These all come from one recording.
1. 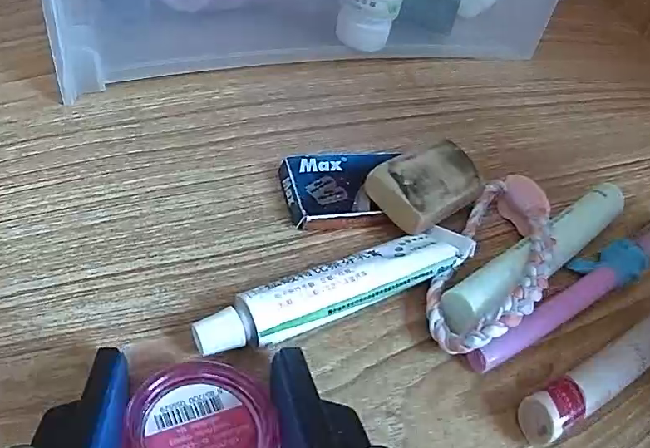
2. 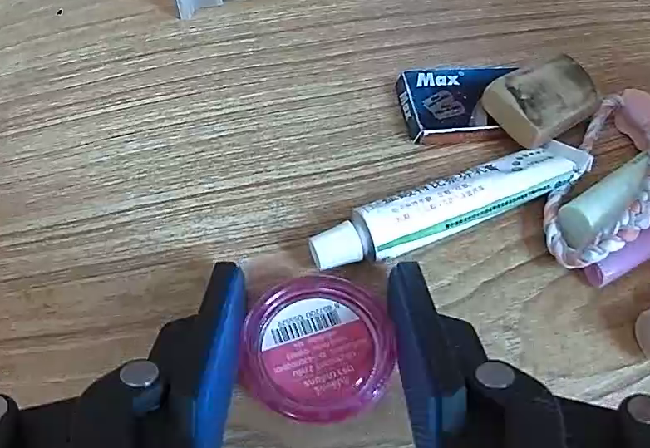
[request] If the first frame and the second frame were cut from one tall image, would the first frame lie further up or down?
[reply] up
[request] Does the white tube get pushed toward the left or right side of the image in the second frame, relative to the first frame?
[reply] right
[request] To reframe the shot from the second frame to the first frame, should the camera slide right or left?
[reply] right
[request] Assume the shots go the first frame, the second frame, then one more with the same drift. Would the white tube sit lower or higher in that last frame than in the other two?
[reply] higher
